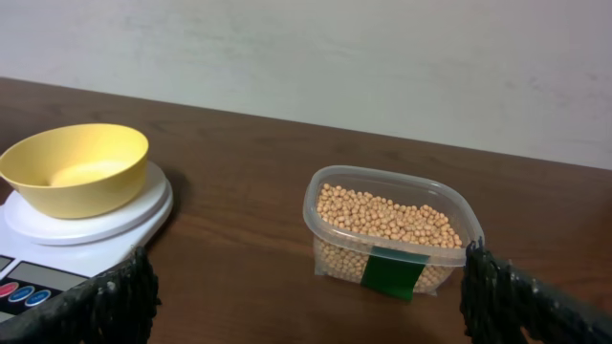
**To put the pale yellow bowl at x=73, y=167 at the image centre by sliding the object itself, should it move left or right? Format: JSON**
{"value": "right"}

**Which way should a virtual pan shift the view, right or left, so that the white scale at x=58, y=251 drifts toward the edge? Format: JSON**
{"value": "right"}

